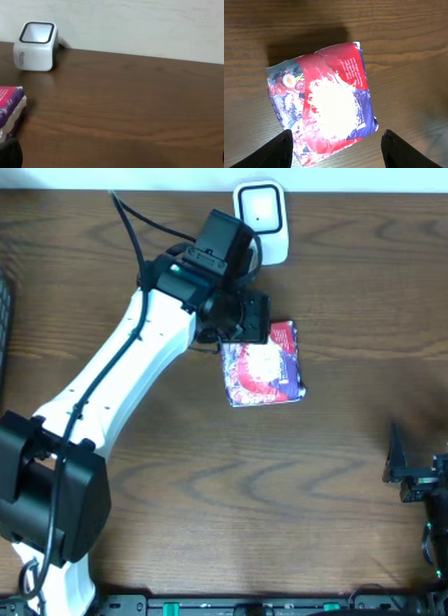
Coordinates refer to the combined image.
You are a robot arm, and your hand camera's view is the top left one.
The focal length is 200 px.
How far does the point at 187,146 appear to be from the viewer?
1.020 feet

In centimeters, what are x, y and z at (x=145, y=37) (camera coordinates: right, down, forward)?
(9.7, -13.3, 57.4)

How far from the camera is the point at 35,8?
1.836 ft

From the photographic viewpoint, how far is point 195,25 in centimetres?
54.2

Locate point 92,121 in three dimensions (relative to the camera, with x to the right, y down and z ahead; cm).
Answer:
(-3.3, 6.5, 35.0)

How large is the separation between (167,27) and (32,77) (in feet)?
1.228

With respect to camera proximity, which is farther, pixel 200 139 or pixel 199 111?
pixel 199 111

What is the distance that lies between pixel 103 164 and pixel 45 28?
366mm

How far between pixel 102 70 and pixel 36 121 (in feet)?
0.726

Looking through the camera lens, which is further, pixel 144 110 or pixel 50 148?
pixel 144 110

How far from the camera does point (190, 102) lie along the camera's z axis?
41.3 cm

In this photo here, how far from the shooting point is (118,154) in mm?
293

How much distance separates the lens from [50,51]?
1.500 feet

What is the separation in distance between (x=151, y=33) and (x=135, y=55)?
78mm

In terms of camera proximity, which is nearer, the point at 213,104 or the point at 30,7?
the point at 213,104

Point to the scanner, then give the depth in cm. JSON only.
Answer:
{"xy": [36, 47], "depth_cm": 45.4}

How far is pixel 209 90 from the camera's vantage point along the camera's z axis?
0.455 m

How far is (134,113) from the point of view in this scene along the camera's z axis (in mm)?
373
